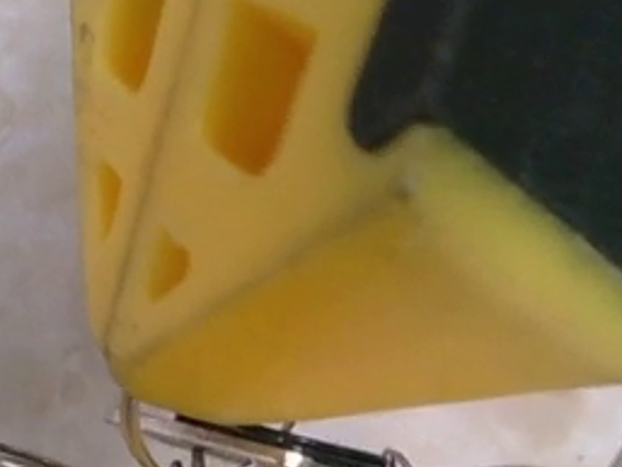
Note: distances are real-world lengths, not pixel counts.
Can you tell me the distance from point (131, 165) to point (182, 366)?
0.016 metres

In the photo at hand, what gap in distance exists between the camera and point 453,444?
0.232 metres

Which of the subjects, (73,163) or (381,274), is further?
(73,163)

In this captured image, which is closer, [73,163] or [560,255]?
[560,255]

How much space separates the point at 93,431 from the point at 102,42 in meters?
0.169

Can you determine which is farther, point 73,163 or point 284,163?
point 73,163

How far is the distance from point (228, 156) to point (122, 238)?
0.053 feet

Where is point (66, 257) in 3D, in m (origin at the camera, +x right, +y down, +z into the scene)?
(-0.071, 0.007, 0.269)

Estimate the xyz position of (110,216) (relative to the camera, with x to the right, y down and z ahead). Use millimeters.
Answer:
(-16, -1, 77)

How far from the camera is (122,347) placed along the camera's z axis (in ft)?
0.236

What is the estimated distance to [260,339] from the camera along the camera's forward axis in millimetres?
63

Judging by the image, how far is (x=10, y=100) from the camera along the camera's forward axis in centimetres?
31.4

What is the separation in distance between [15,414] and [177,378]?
17.8cm

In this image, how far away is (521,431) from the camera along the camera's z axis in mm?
235

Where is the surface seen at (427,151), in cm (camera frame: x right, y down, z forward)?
(0.5, -0.4, 4.6)

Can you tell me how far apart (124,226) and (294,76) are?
0.020 metres

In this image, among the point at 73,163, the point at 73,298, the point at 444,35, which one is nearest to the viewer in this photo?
the point at 444,35

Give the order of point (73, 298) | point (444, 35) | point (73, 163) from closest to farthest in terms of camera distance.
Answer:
1. point (444, 35)
2. point (73, 298)
3. point (73, 163)

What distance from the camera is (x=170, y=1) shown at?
0.229ft

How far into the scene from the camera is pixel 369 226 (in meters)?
0.049

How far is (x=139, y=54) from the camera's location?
0.260ft

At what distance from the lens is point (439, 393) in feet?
0.227
